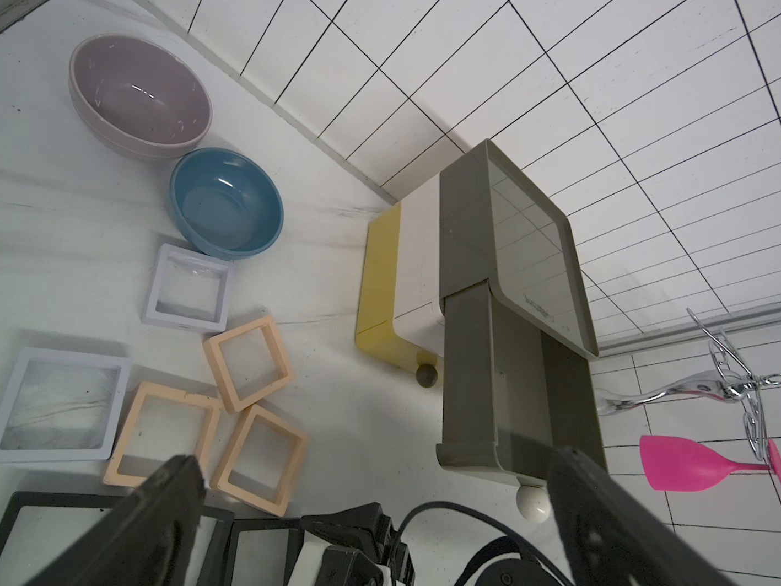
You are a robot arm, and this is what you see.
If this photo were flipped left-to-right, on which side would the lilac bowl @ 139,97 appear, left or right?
right
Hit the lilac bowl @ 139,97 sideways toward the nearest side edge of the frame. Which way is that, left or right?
left
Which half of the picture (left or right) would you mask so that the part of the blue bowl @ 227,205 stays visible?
right
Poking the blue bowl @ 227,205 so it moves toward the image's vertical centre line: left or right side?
left
